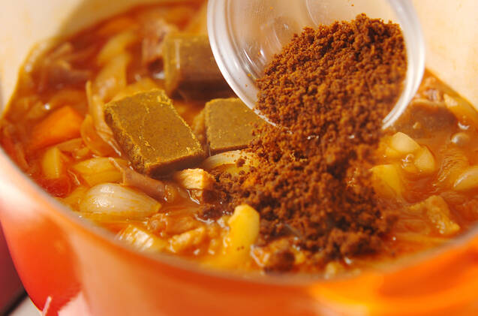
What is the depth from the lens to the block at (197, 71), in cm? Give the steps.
Opposite edges: (165, 88), (230, 88)
True size parallel to the image plane ~ 2.8 cm
Apparent size = 230 - 165 = 65 px
Focal length ~ 1620 px
Distance from the camera = focal length * true size / apparent size = 1620 * 2.8 / 65 = 69.8 cm
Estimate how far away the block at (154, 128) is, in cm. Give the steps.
Opposite edges: (129, 95), (174, 172)
True size parallel to the image plane ~ 3.6 cm
Apparent size = sqrt((174 - 129)**2 + (172 - 95)**2) = 89 px
Distance from the camera = focal length * true size / apparent size = 1620 * 3.6 / 89 = 65.5 cm
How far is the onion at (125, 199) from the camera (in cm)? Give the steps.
Opposite edges: (83, 197), (161, 206)
True size parallel to the image plane ~ 3.1 cm
Apparent size = sqrt((161 - 83)**2 + (206 - 197)**2) = 79 px
Distance from the camera = focal length * true size / apparent size = 1620 * 3.1 / 79 = 63.6 cm
